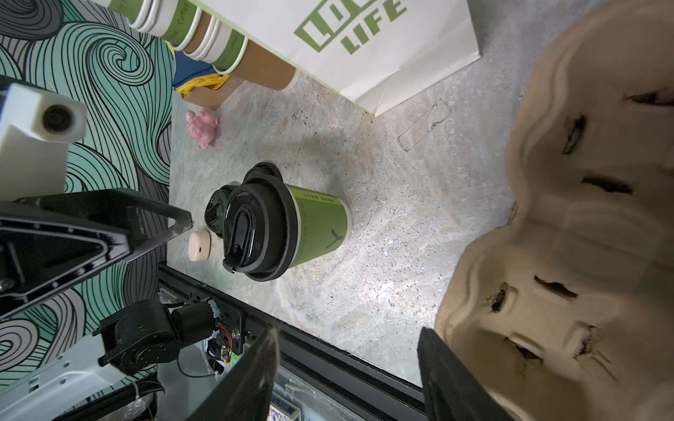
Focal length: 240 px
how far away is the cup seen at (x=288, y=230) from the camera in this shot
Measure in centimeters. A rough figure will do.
19

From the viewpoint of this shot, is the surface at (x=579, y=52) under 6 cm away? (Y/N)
N

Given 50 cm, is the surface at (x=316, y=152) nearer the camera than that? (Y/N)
Y

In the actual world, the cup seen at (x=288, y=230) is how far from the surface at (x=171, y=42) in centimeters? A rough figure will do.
23

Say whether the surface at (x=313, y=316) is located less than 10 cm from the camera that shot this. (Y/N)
N

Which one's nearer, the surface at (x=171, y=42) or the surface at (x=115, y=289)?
surface at (x=171, y=42)

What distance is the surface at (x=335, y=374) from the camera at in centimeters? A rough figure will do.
29

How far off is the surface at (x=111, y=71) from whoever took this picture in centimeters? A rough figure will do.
56

